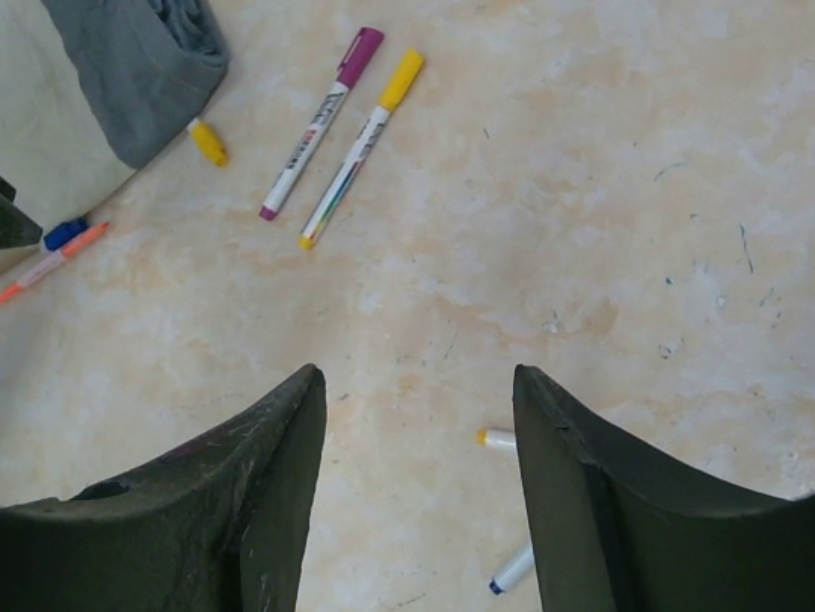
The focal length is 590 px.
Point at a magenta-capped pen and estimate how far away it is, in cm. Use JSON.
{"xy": [367, 41], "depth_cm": 37.4}
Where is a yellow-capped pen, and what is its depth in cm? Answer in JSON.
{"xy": [411, 64], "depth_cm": 36.0}
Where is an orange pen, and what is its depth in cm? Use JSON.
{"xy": [89, 238], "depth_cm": 43.8}
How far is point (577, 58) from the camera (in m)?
0.333
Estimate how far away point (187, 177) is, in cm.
42.1
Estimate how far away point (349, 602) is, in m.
0.327
